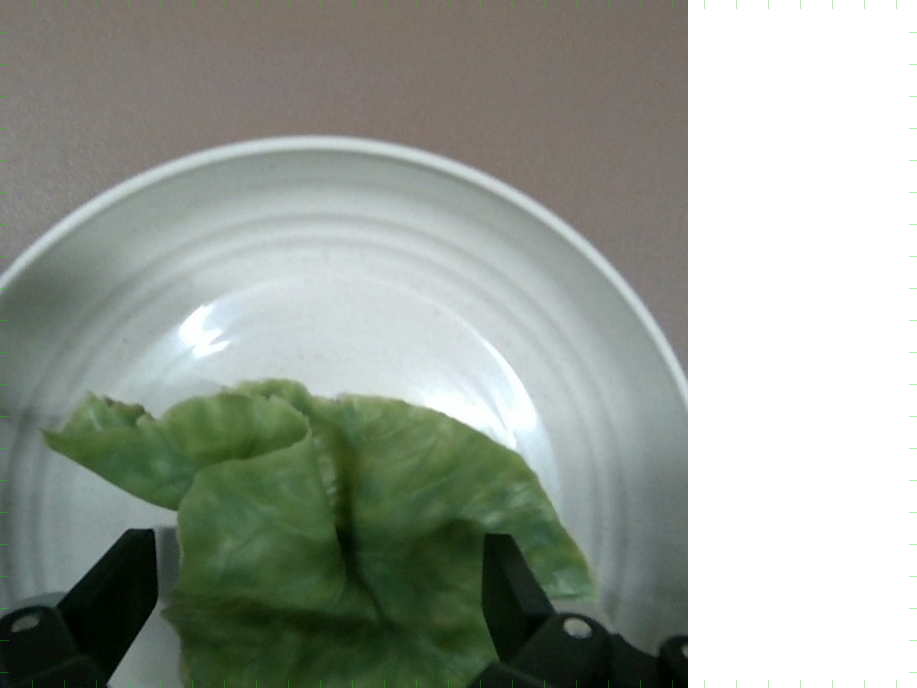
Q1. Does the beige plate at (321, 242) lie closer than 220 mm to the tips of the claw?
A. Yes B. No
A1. A. Yes

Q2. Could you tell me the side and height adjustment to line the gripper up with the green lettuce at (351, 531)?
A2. Right 9 mm and up 20 mm.

